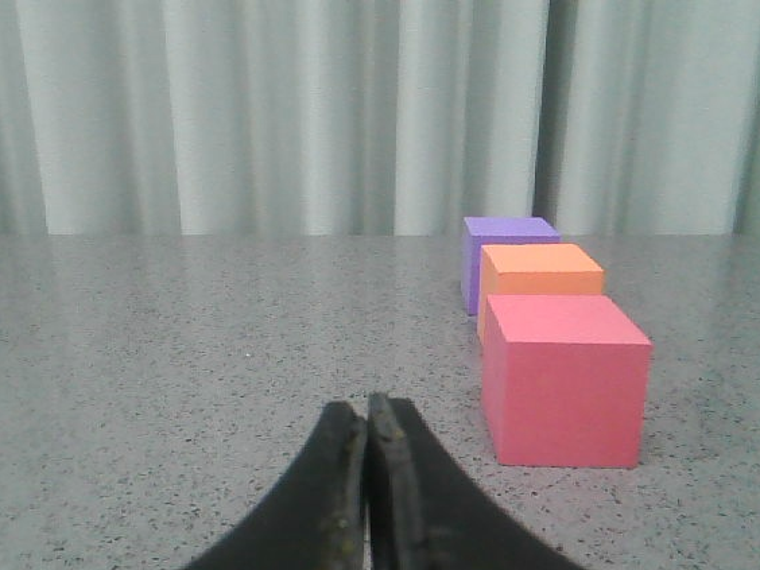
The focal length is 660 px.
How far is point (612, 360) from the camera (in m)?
0.274
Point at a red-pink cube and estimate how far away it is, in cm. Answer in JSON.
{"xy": [566, 356], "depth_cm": 27.5}
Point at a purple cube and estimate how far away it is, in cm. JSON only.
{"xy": [481, 229], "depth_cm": 46.9}
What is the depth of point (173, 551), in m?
0.243
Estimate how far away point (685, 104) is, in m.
0.676
